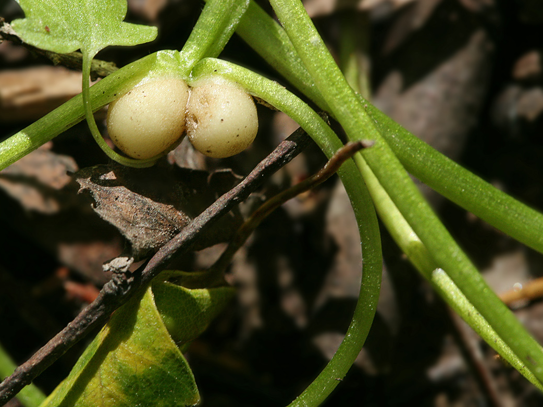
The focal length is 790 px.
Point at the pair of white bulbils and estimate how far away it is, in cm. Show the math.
Position in the image: (183, 113)
Edge pixels: (107, 120), (256, 116)
Size in the image = sqrt((256 - 107)**2 + (120 - 116)**2) = 149 px
True size ~ 1.0 cm
Depth = focal length * true size / size in the image = 790 * 1.0 / 149 = 5.3 cm
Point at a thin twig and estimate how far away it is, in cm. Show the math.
Position in the image: (282, 200)
Edge pixels: (206, 273), (368, 140)
Size in the image = sqrt((368 - 206)**2 + (273 - 140)**2) = 210 px
True size ~ 1.5 cm
Depth = focal length * true size / size in the image = 790 * 1.5 / 210 = 5.6 cm
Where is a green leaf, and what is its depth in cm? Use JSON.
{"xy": [75, 11], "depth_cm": 5.4}
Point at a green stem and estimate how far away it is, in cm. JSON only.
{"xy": [94, 123], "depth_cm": 5.5}
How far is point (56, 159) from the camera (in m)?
0.070
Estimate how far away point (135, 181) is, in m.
0.058
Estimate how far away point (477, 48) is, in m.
0.082
